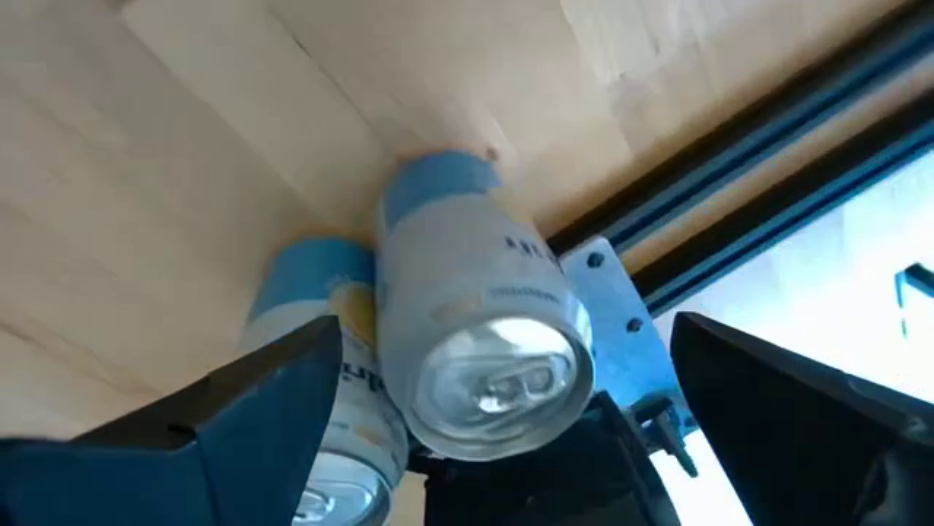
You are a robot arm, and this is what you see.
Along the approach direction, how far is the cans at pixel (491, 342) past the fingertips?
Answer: 1.5 cm ahead.
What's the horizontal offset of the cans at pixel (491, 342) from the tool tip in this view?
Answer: 0.4 cm to the left or so.
